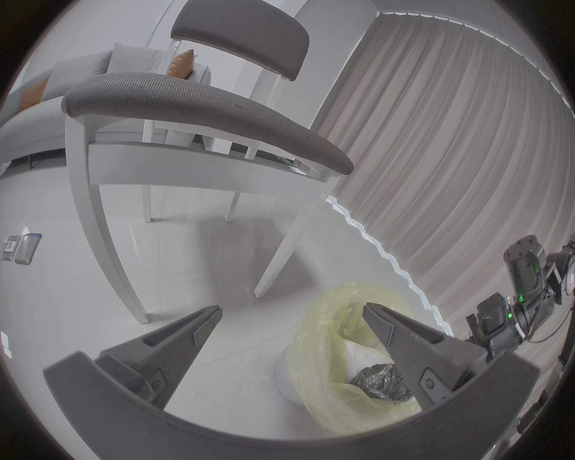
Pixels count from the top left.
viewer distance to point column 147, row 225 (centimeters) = 44.5
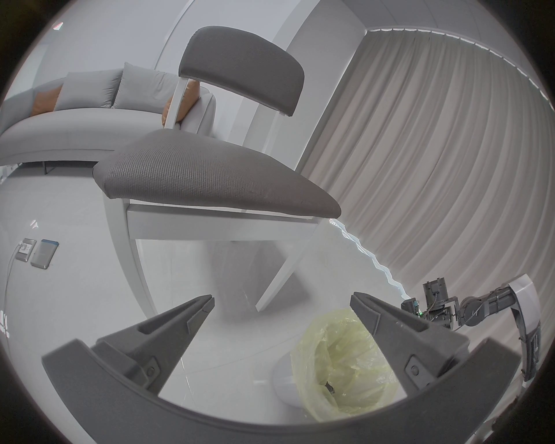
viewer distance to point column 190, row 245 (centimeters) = 59.1
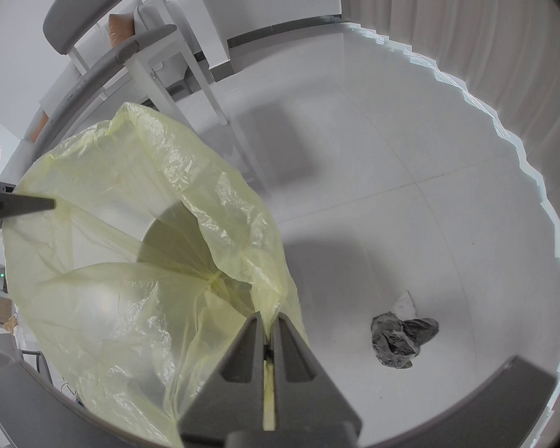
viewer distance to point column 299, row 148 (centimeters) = 54.1
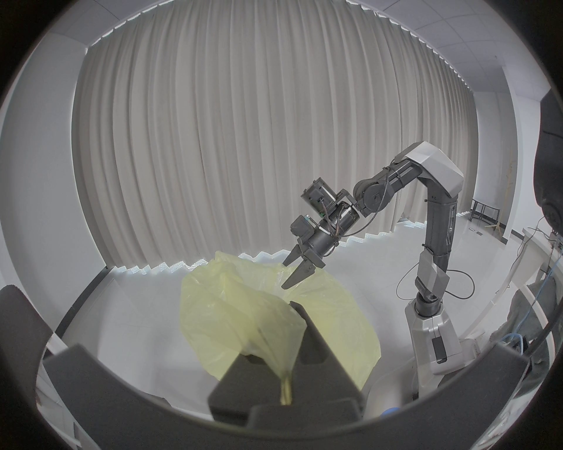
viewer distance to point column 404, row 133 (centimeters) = 105.6
